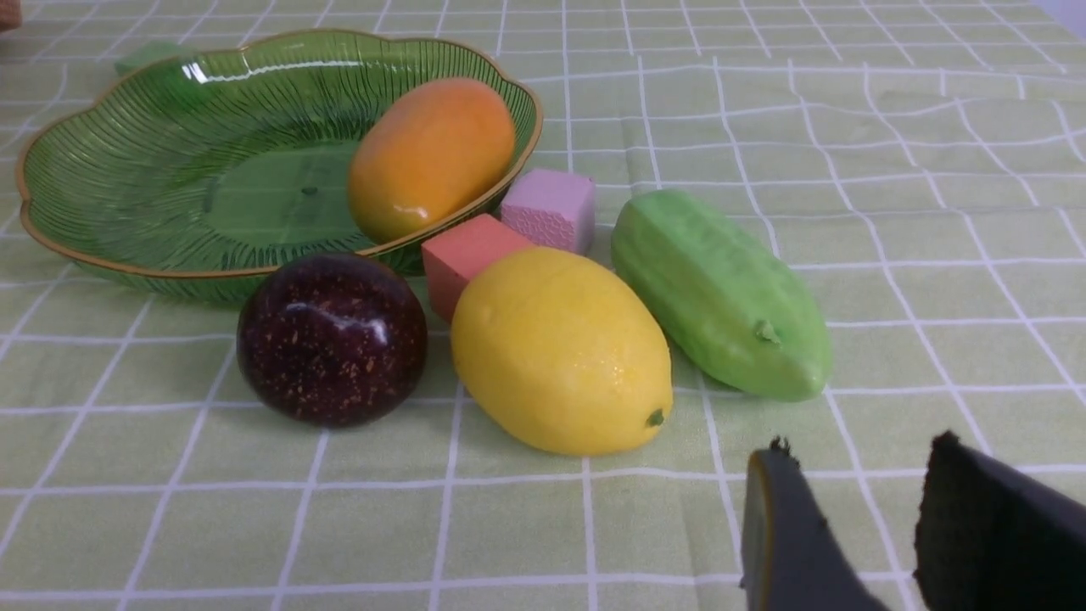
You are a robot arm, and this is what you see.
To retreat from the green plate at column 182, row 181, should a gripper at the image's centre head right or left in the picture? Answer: right
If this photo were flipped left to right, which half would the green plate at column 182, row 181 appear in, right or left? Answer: right
